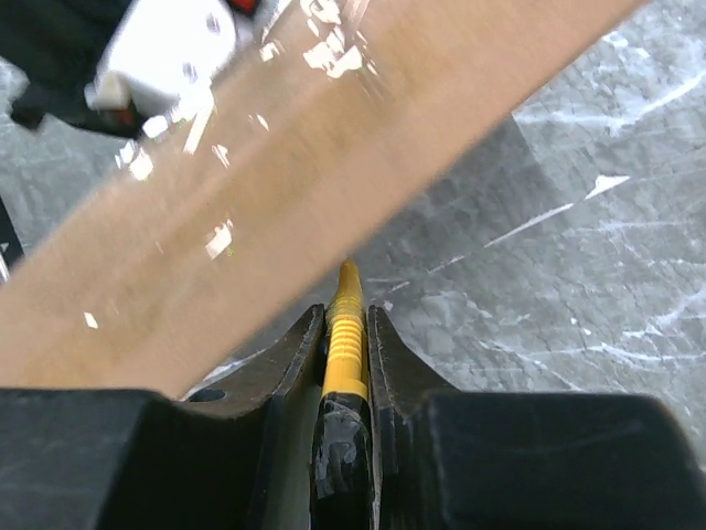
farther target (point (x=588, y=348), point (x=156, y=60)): point (x=588, y=348)
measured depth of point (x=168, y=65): 156 millimeters
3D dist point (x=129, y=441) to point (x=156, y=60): 162 millimeters
